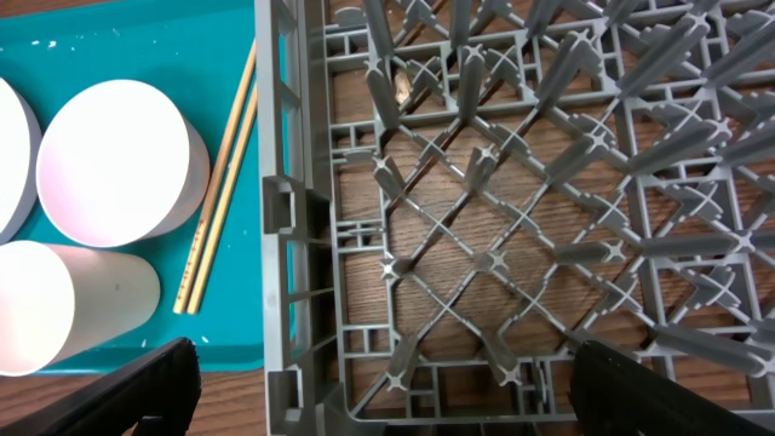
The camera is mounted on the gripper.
To line up with the smaller white plate at (115,164), the gripper should sidestep left.
Vertical direction of the small white cup from the smaller white plate at (115,164) in the frame: down
To avoid the small white cup, the gripper should sidestep right.
